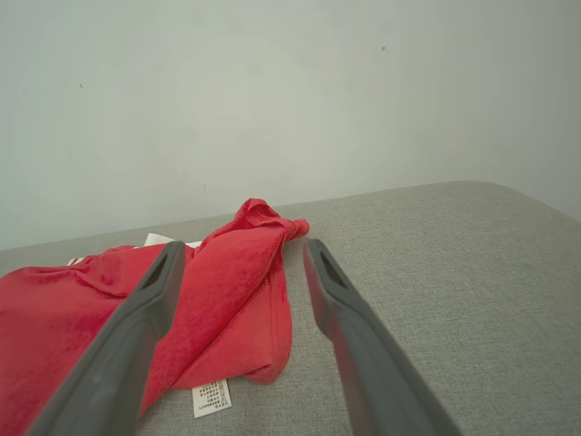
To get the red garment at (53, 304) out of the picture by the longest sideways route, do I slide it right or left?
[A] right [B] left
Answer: A
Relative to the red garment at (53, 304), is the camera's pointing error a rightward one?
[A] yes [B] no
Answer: A
